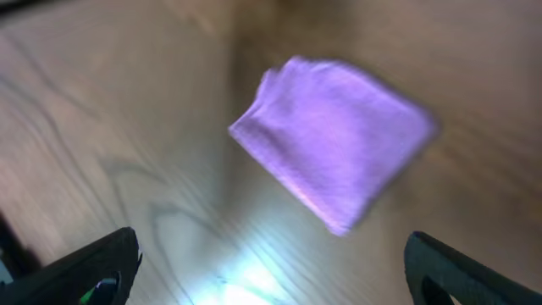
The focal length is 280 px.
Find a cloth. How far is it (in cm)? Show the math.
Pixel: (328, 130)
Edges: (265, 74), (388, 180)
Size in pixels = √((388 - 265)² + (180 - 74)²) = 162 px
Real size ≈ 14.8 cm
Distance from the camera = focal length × real size / size in pixels = 280 × 14.8 / 162 = 25.6 cm
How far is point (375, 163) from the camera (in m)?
0.231
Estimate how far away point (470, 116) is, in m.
0.250
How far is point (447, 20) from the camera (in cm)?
27.3
